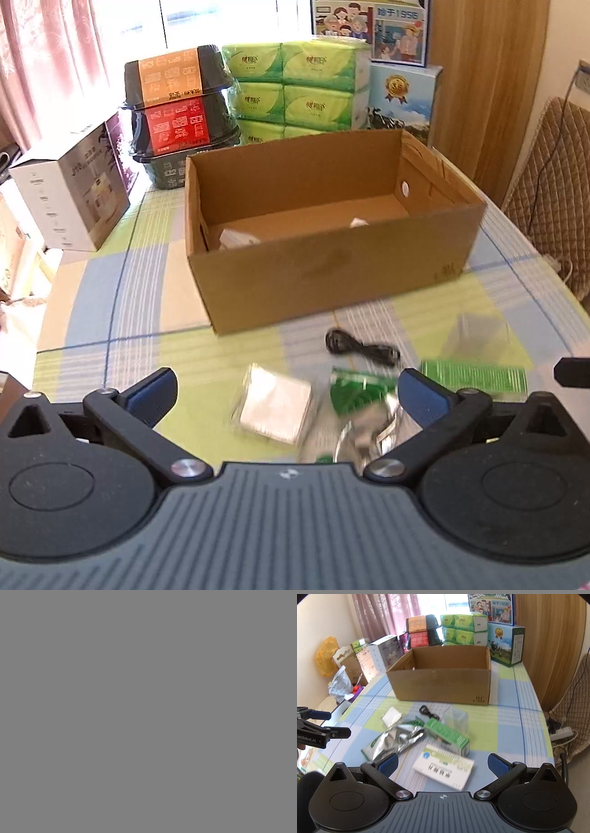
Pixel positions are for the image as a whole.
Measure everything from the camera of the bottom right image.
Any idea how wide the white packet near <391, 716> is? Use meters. 0.059
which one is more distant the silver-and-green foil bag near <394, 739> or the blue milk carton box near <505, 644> blue milk carton box
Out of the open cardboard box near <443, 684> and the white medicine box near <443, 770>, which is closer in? white medicine box
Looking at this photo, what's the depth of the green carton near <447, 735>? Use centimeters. 30.4
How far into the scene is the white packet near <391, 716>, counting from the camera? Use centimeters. 40.4
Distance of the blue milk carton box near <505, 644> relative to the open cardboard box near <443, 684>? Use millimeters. 388
